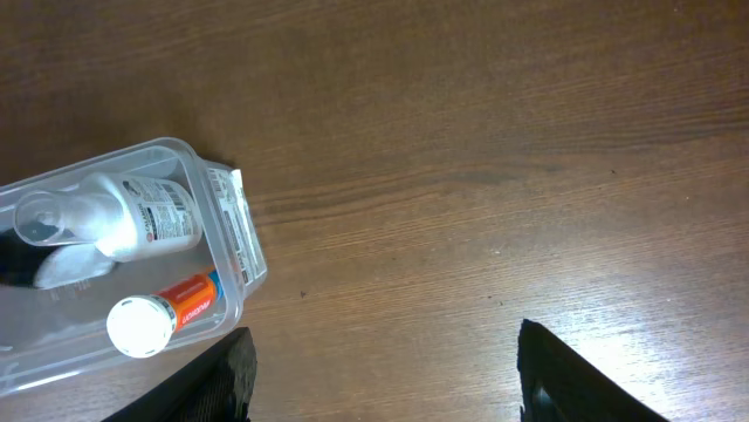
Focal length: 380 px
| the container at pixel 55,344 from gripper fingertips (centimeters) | 41.1 |
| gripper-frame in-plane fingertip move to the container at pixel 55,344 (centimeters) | left: 30.3; down: 19.4 |
